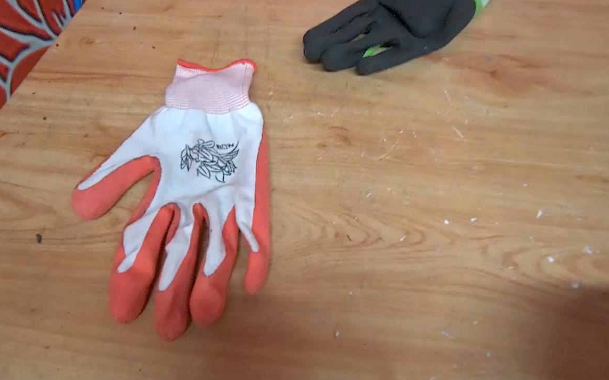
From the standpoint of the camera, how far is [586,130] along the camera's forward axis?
294 millimetres

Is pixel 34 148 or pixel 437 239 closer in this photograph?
pixel 437 239

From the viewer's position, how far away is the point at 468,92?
1.032ft

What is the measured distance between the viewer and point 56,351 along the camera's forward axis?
0.585 feet

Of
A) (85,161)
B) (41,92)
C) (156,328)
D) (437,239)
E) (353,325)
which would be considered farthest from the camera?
(41,92)

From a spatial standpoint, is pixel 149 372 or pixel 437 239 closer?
pixel 149 372

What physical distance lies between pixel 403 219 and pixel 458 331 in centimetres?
7.1

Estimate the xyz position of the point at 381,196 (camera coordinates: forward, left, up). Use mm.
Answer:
(249, -53, -5)

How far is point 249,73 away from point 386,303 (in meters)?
0.202

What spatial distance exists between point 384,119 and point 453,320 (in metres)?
0.153

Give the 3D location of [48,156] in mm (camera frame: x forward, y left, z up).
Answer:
(256, 196, 24)

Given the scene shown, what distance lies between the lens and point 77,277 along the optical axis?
0.203 m

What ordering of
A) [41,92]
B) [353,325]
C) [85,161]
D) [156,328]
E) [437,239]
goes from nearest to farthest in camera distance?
[156,328] < [353,325] < [437,239] < [85,161] < [41,92]

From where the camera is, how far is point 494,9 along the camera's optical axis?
1.290 feet

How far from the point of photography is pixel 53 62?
31.9 centimetres

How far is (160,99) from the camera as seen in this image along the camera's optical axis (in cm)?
29.7

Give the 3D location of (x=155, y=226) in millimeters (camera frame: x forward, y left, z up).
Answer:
(205, 90, -21)

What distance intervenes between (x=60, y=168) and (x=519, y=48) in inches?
16.35

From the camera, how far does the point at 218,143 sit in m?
0.249

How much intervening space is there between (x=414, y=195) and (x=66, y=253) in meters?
0.233

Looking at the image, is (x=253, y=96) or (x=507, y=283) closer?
(x=507, y=283)

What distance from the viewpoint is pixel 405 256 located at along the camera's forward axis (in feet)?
0.734
